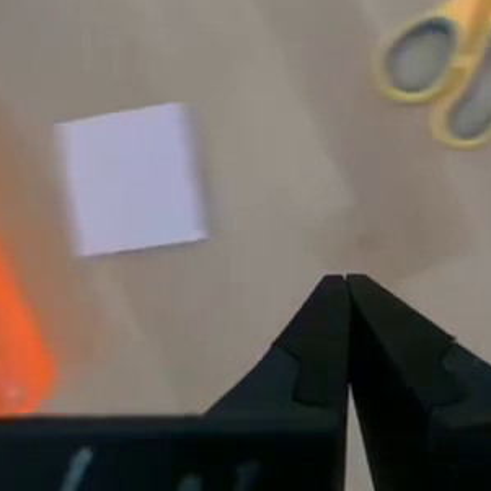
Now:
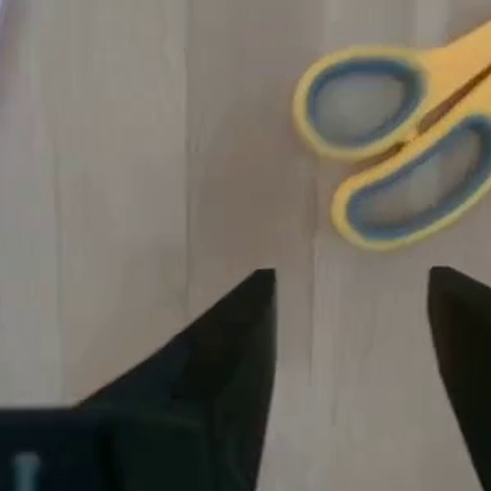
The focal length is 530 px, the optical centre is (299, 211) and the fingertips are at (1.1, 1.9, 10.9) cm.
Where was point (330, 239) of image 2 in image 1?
[446, 153]
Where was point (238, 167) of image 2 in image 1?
[363, 137]
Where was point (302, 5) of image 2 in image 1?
[351, 21]
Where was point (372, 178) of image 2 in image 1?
[452, 100]
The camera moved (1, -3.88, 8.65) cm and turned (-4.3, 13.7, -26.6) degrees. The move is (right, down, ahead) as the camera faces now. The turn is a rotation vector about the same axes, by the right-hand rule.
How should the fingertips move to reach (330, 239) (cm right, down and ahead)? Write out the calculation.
In image 1: (446, 153)
Lens distortion: small
Without the rotation = (446, 153) rotated by (4.3, -13.7, 26.6) degrees = (339, 158)
Parallax in y = 158 − 239 = -81 px
Pixels from centre = 158 − 211 = -53 px
Depth = (focal length × move down − pixels from centre × move ahead) ÷ parallax = (530 × (-3.88) − (-53) × 8.65) ÷ (-81) = (-2056.4 − (-458.45)) ÷ (-81) = -1597.95 ÷ (-81) = 19.7 cm
Right of the camera = (x − centre x) × depth ÷ focal length = (330 − 299) × 19.7 ÷ 530 = 1.2 cm
Down from the camera = (y − centre y) × depth ÷ focal length = (239 − 211) × 19.7 ÷ 530 = 1.0 cm
Offset = (right, down, depth) − fingertips = (1.2, 1.0, 19.7) − (1.1, 1.9, 10.9) = (0.1, -0.9, 8.8) cm
Would the fingertips close on that exact spot? no
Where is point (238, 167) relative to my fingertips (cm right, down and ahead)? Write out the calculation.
In image 1: (363, 137)
Lens distortion: small
Without the rotation = (363, 137) rotated by (4.3, -13.7, 26.6) degrees = (276, 106)
Parallax in y = 106 − 167 = -61 px
Pixels from centre = 106 − 211 = -105 px
Depth = (focal length × move down − pixels from centre × move ahead) ÷ parallax = (530 × (-3.88) − (-105) × 8.65) ÷ (-61) = (-2056.4 − (-908.25)) ÷ (-61) = -1148.15 ÷ (-61) = 18.8 cm
Right of the camera = (x − centre x) × depth ÷ focal length = (238 − 299) × 18.8 ÷ 530 = -2.2 cm
Down from the camera = (y − centre y) × depth ÷ focal length = (167 − 211) × 18.8 ÷ 530 = -1.6 cm
Offset = (right, down, depth) − fingertips = (-2.2, -1.6, 18.8) − (1.1, 1.9, 10.9) = (-3.3, -3.5, 7.9) cm
Would the fingertips close on that exact spot? no
